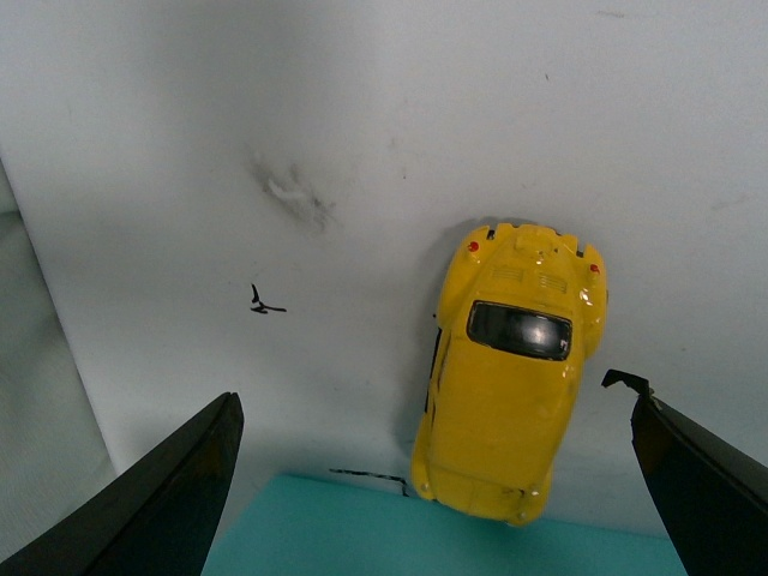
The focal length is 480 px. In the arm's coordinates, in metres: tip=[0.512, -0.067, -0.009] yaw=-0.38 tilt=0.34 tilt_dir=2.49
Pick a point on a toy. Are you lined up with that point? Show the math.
Toy: at (523, 299)
Spot straight below the gripper: (453, 328)
Offset right in the image: about 0.017 m
Offset up in the image: about 0.010 m
Image right, in the arm's axes = (cos(yaw), sin(yaw)) = (cos(-0.38), sin(-0.38)) = (0.929, -0.371)
Image up, in the arm's axes = (-sin(yaw), cos(yaw)) = (0.371, 0.929)
Move = offset right * image right + offset up * image up = 0.017 * (0.929, -0.371) + 0.010 * (0.371, 0.929) = (0.020, 0.003) m
New position = tip + move = (0.512, -0.067) + (0.020, 0.003) = (0.532, -0.064) m
Distance to move = sqrt(0.020^2 + 0.003^2) = 0.02022 m
Lined up (within 0.02 m)? 0.02022 >= 0.02, so no
